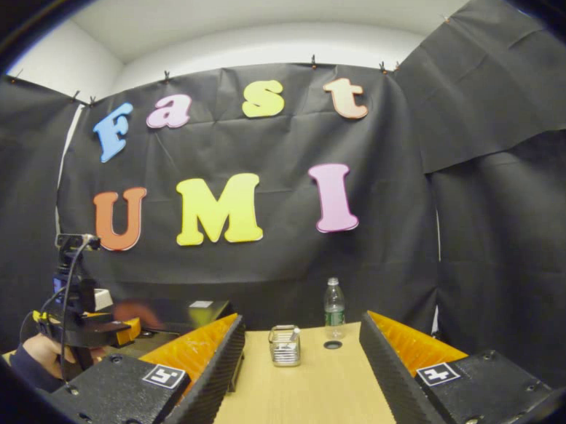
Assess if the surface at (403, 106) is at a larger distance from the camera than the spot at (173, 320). yes
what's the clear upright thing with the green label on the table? It's a clear plastic bottle with a green label.
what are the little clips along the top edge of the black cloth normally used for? They're normally used to hold fabric or sheets in place.
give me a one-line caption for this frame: A wrist-camera view of a gripper facing a wooden table, with colorful letters spelling "Fast UMI" on a black backdrop.
